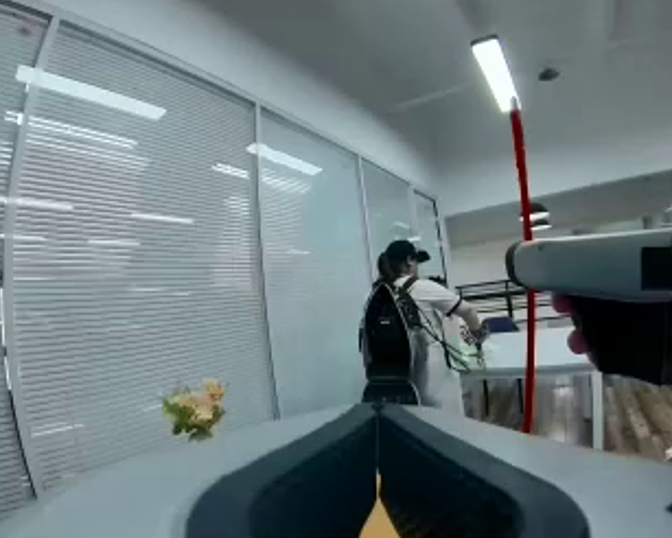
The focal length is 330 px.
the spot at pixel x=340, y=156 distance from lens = 2.4 meters
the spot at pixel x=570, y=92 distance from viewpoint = 3.1 meters
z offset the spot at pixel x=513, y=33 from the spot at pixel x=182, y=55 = 1.1 meters
